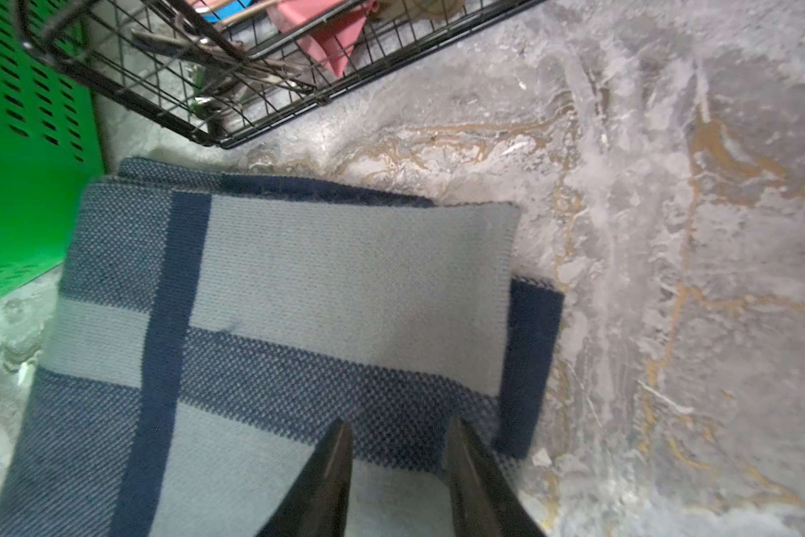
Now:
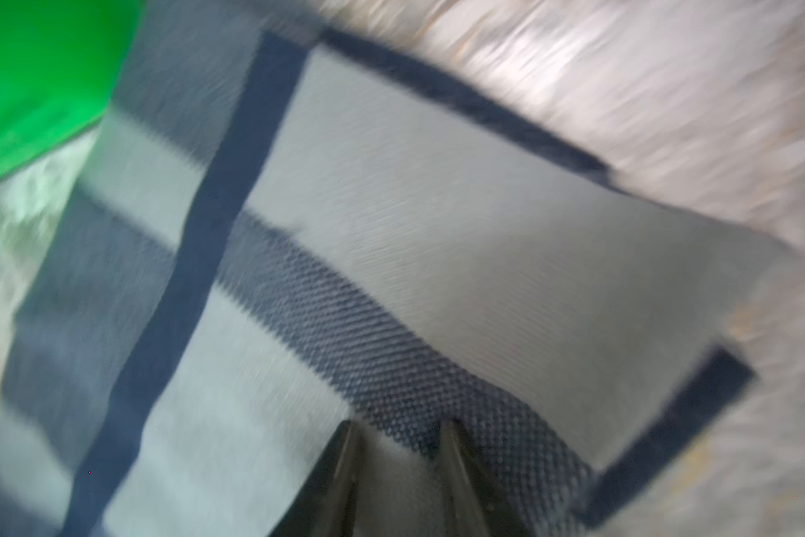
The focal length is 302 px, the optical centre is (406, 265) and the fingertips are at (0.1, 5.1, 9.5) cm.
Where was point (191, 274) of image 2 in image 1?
[158, 399]
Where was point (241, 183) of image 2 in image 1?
[182, 308]
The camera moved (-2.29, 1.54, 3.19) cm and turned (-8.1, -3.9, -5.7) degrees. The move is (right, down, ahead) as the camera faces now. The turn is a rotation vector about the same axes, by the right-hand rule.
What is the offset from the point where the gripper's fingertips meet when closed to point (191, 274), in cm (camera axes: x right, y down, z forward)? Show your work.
Same point in image 1: (158, 399)
Lens distortion: small, but non-square pixels can throw off triangulation
Estimated depth ≈ 10.8 cm
Right of the camera = (x - centre x) * depth / focal length = (191 - 406) * 10.8 / 302 = -7.7 cm
Down from the camera = (y - centre y) * depth / focal length = (274 - 265) * 10.8 / 302 = 0.3 cm
Offset = (right, down, depth) - fingertips = (-7.7, 0.3, 10.8) - (0.1, 5.1, 9.5) = (-7.8, -4.8, 1.3) cm
Would the fingertips close on that exact spot? no
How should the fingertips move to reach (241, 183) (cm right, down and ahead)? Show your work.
Same point in image 1: (182, 308)
Lens distortion: small, but non-square pixels can throw off triangulation
Estimated depth ≈ 10.5 cm
Right of the camera ≈ -5.7 cm
Down from the camera ≈ -2.6 cm
Offset = (right, down, depth) - fingertips = (-5.7, -2.6, 10.5) - (0.1, 5.1, 9.5) = (-5.8, -7.7, 1.0) cm
Would the fingertips close on that exact spot? no
